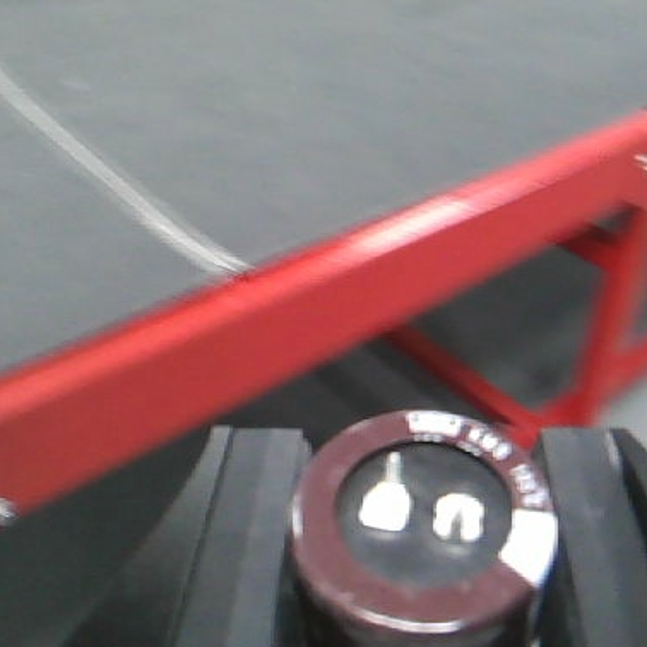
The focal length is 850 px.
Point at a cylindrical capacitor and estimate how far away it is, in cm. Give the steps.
Position in the image: (425, 526)
Edge pixels: (295, 554), (552, 554)
Apparent span = 552 − 295 = 257 px
True span ≈ 2.8 cm
Distance from the camera = focal length × true span ÷ apparent span = 850 × 2.8 ÷ 257 = 9.3 cm
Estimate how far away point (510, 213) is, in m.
0.847
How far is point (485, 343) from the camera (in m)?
1.771
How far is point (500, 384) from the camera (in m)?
1.664
